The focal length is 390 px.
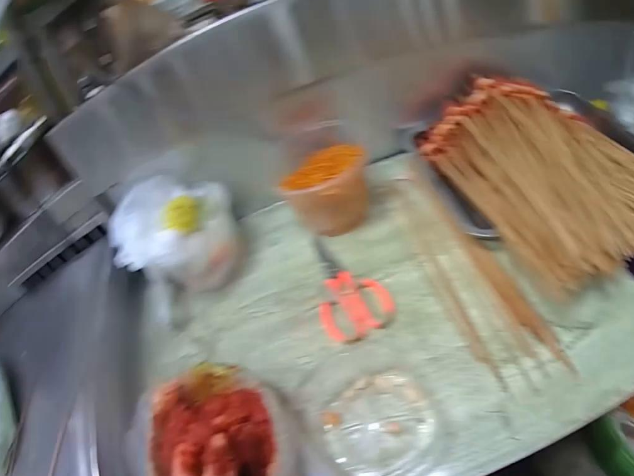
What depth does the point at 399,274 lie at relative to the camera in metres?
0.525

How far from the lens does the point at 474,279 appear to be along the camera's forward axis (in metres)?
0.482

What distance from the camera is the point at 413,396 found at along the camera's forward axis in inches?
16.10

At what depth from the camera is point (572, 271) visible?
0.366 metres

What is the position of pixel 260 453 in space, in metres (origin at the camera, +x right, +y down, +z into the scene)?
(-0.080, 0.244, 0.400)

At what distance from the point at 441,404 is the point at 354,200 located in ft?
1.051

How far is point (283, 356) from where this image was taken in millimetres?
525

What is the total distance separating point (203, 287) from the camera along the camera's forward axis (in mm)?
629

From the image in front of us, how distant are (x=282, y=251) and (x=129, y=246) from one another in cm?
25.0

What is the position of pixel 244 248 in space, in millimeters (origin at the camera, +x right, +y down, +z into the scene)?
(-127, 16, 661)

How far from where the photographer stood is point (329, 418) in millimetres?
429

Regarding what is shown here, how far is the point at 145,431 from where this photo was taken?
437mm

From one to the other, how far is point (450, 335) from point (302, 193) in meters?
0.289

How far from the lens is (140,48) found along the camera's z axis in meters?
0.561

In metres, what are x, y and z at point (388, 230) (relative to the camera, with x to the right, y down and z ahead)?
(0.108, -0.012, 0.586)
